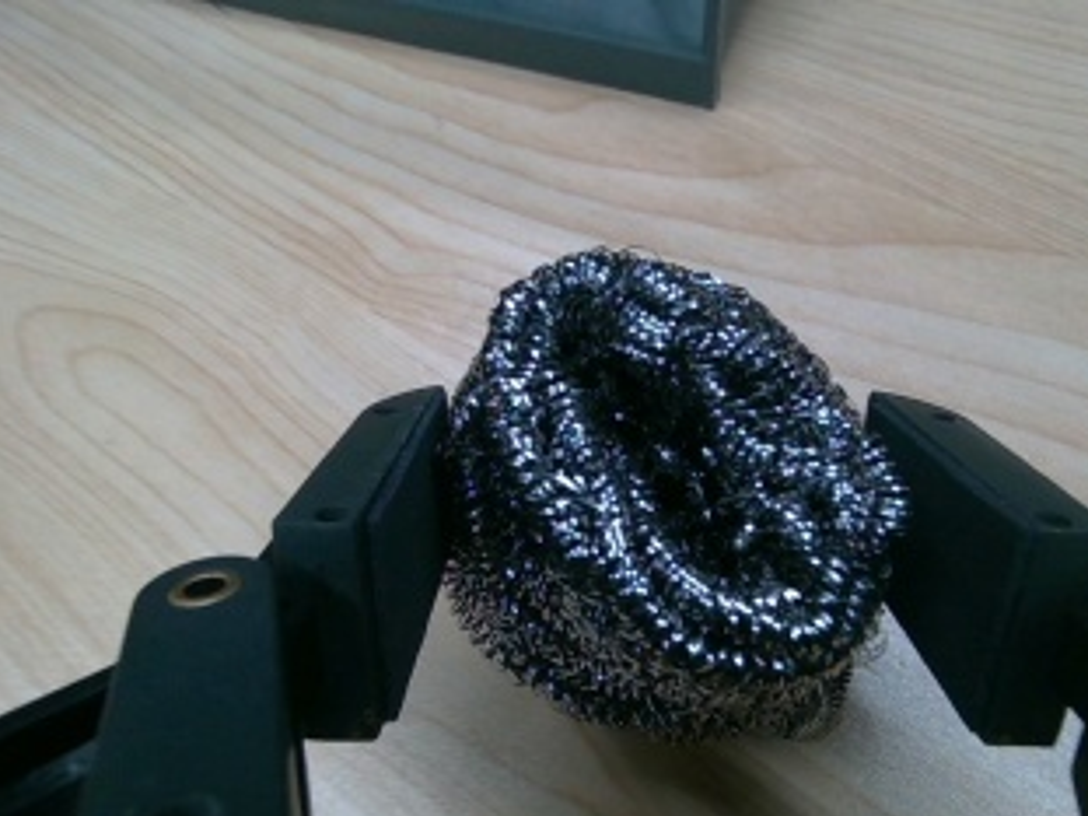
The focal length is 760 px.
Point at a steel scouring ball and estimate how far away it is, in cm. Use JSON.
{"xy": [662, 534], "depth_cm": 7.6}
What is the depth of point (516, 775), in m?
0.11
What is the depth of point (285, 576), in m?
0.07
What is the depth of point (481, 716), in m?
0.12
